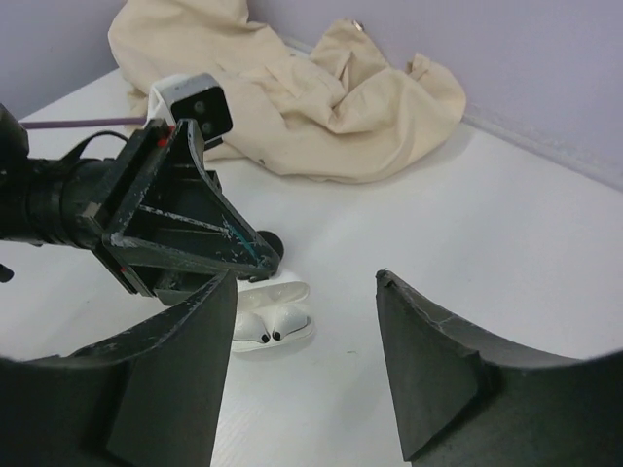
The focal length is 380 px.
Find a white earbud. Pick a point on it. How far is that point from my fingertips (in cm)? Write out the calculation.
Where the fingertips would meet: pixel (306, 277), depth ≈ 14.9 cm
White earbud: pixel (249, 328), depth ≈ 18.5 cm
Ahead = object depth − fingertip depth = 18.5 − 14.9 = 3.6 cm
Right of the fingertips ≈ -2.8 cm
Down from the fingertips ≈ 2.9 cm
Distance = √(ahead² + right² + down²) = √(3.6² + (-2.8)² + 2.9²) = 5.4 cm
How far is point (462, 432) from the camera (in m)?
0.070
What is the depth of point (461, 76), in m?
0.528
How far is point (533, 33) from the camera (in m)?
0.440
